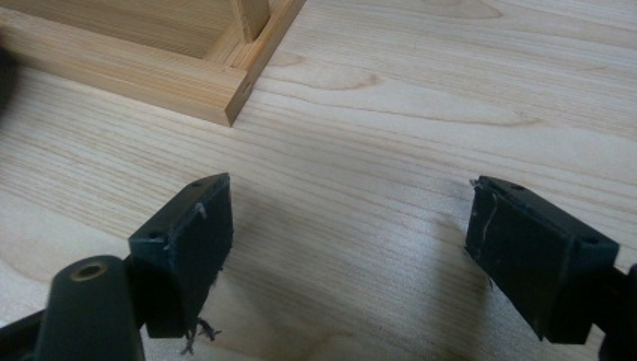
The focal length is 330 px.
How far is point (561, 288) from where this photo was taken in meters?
0.062

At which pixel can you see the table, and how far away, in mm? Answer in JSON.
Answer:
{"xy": [419, 113], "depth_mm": 129}

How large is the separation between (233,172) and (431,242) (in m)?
0.071

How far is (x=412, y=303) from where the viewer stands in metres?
0.095

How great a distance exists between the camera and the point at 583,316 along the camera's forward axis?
6.4 centimetres

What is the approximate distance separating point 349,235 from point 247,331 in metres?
0.041

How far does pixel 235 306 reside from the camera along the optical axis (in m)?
0.095

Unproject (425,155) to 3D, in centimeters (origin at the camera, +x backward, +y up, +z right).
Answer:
(-11.9, 0.9, 3.9)

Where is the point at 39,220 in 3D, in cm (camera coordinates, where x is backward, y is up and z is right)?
(-10.7, -1.3, -9.2)

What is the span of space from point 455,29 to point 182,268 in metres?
0.154

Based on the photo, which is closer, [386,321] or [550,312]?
[550,312]

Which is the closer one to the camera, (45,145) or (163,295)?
(163,295)

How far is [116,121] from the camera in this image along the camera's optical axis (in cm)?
12.7

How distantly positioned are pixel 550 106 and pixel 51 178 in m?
0.191

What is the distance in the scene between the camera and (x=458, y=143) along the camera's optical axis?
0.122 meters

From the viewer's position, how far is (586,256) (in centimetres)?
6.0

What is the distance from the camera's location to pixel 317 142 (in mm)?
122
